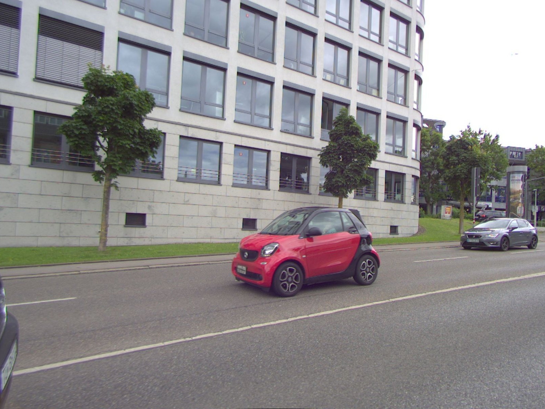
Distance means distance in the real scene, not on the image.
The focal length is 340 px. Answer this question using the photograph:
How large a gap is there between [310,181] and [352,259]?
12857 mm

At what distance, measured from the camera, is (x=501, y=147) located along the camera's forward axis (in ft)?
162

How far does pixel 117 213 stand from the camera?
14.1 metres

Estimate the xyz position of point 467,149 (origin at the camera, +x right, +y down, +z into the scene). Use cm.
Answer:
(1233, -334, 2100)

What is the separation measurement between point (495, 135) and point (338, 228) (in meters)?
56.2

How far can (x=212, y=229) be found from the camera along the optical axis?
53.0 ft

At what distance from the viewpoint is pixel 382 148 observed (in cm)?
2208

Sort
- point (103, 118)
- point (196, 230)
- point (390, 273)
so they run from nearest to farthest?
point (390, 273) < point (103, 118) < point (196, 230)

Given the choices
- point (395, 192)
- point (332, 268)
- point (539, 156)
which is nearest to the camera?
point (332, 268)

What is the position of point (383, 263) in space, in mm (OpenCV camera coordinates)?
(2317, 1189, 6955)

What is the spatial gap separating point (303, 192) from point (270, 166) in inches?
96.7

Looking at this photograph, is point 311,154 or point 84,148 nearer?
point 84,148

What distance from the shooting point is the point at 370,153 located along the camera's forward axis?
1634cm

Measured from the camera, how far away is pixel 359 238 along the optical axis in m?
6.64

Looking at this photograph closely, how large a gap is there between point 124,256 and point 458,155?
67.8ft

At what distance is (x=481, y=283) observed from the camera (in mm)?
6521

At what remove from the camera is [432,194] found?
49.0 metres

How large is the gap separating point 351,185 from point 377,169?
5829mm

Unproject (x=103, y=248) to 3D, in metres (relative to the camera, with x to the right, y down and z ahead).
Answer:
(-5.82, 1.46, 11.67)

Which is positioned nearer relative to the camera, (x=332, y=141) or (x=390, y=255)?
(x=390, y=255)

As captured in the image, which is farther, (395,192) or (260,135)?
(395,192)

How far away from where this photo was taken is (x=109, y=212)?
13930 millimetres

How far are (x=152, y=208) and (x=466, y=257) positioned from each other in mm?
12298
